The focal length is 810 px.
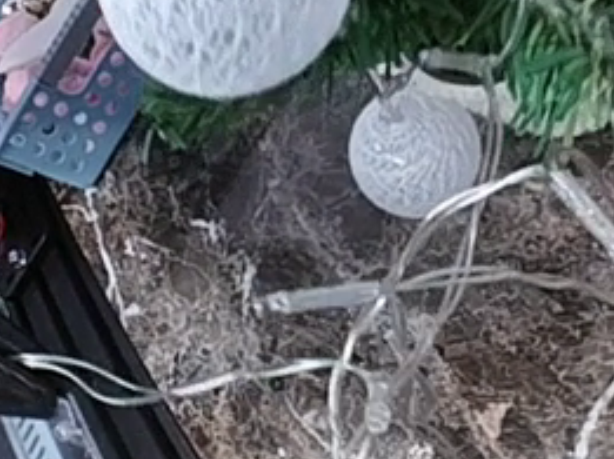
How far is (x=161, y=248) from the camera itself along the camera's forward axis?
1.517ft

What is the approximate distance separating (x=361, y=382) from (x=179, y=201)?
17.6 centimetres

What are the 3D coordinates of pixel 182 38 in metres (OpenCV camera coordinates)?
(-0.022, -0.033, 0.136)

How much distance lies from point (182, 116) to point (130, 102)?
0.291 metres

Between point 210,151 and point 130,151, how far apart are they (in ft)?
0.264

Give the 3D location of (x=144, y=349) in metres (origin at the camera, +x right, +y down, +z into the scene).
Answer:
(-0.091, 0.068, 0.446)

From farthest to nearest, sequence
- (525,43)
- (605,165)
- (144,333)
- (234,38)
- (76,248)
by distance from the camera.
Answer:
(76,248) > (144,333) > (605,165) > (525,43) > (234,38)

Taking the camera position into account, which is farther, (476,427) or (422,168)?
(476,427)

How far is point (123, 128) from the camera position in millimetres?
512

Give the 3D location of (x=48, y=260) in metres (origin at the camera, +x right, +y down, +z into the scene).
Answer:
(-0.179, 0.024, 0.540)

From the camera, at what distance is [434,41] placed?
0.678ft

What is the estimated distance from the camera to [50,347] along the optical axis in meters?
0.509

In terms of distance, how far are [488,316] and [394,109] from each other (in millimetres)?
93

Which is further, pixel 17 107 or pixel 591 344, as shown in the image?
pixel 17 107

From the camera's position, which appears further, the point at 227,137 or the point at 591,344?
the point at 227,137

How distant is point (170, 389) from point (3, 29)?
36.5 cm

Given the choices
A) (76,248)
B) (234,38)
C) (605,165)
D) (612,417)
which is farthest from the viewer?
(76,248)

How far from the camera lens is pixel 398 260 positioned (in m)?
0.350

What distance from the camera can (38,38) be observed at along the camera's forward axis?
1.905 ft

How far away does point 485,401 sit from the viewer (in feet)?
0.999

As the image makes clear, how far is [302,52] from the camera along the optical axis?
0.479 feet

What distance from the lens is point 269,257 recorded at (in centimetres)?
40.3

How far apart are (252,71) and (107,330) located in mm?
358
